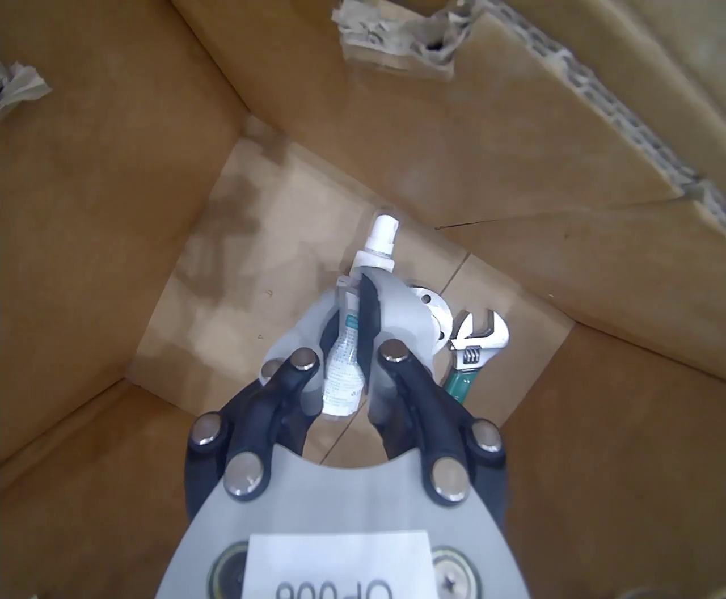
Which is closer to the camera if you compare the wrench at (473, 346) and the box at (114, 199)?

The box, I think.

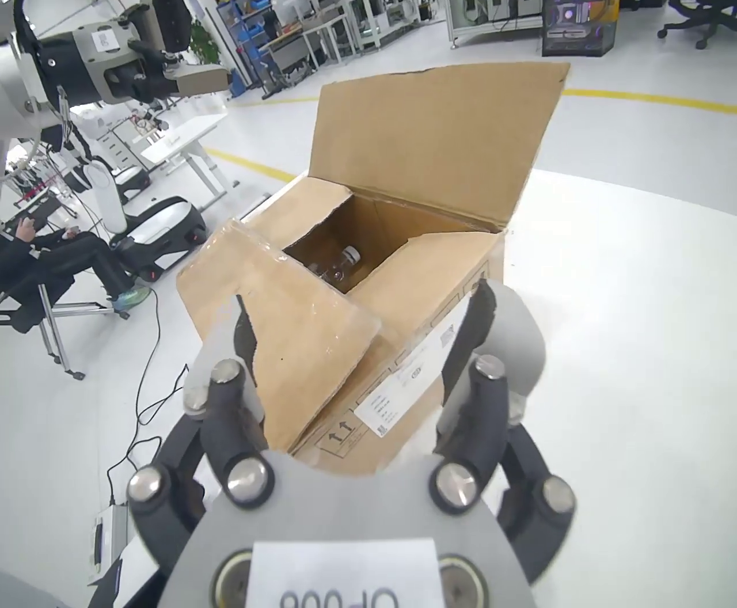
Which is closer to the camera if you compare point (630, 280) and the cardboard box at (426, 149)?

The cardboard box at (426, 149), I think.

